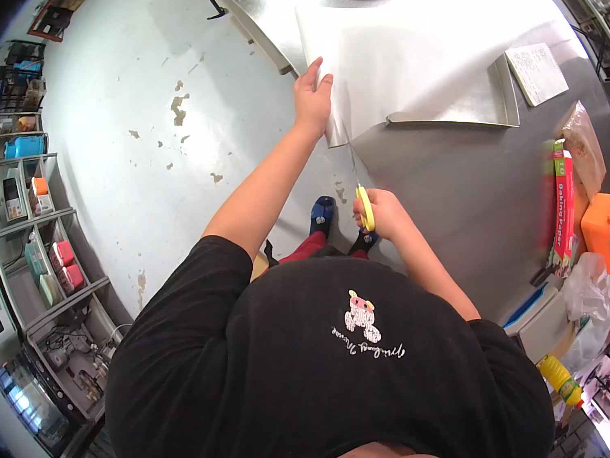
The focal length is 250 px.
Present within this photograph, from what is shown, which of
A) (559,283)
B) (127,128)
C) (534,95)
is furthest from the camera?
(127,128)

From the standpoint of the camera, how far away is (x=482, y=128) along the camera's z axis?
1.348 feet

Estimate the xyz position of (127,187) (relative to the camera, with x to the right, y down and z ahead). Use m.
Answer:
(-1.281, -0.307, 1.449)

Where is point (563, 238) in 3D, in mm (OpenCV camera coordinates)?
(649, 15, 375)

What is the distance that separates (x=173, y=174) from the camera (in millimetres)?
1384

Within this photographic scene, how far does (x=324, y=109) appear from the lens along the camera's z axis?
362mm

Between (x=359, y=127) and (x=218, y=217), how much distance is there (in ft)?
0.824

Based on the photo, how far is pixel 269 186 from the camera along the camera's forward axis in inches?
13.27

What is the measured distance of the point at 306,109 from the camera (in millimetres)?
359

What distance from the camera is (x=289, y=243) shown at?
4.430 ft

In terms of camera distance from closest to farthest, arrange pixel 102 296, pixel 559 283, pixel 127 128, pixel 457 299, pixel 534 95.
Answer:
1. pixel 457 299
2. pixel 534 95
3. pixel 559 283
4. pixel 127 128
5. pixel 102 296

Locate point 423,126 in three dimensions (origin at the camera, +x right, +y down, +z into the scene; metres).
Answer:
(0.231, -0.209, 0.430)

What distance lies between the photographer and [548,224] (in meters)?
0.421

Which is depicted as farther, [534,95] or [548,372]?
[548,372]

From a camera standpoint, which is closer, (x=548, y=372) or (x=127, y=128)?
(x=548, y=372)

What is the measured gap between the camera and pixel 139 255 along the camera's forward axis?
1.532 m

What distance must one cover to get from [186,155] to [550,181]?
5.522ft

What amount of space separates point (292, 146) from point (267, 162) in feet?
0.142

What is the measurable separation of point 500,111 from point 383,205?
0.396 metres

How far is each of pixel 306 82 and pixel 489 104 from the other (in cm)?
40.4

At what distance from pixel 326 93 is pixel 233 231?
0.258 meters

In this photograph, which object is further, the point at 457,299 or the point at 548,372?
the point at 548,372

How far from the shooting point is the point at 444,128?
42.9 cm
